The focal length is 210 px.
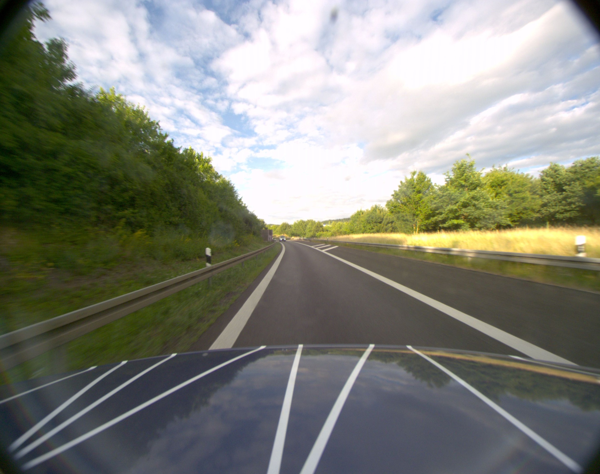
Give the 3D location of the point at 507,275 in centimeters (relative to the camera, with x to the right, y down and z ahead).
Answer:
(687, 119, 703)

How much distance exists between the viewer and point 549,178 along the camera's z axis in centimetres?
3017

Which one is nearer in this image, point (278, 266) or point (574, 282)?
point (574, 282)

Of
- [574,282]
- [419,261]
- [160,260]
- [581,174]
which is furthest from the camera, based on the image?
[581,174]

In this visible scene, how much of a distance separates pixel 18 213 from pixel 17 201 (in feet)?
1.07

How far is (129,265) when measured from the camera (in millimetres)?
7196

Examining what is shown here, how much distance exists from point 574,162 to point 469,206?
17.0m

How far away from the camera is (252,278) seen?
8.36 meters

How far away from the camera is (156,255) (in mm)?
8668

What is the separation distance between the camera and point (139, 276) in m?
6.92

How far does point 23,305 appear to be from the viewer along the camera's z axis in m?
3.99

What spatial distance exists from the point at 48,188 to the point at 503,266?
1549cm

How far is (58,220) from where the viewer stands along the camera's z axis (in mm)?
6625

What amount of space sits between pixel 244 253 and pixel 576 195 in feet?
122

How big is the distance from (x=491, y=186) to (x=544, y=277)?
2591 centimetres

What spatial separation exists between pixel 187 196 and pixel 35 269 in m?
9.03

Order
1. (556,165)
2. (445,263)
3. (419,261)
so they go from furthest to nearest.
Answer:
(556,165) > (419,261) > (445,263)

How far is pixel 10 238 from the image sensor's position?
5.46 m

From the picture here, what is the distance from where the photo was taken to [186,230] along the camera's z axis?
13.4 meters

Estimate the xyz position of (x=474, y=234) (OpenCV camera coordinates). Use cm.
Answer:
(1339, -38, 1625)

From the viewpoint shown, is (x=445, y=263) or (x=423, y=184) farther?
(x=423, y=184)

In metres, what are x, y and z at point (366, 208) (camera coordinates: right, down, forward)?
(16.24, -7.76, 52.57)

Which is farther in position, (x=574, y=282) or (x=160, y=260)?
(x=160, y=260)
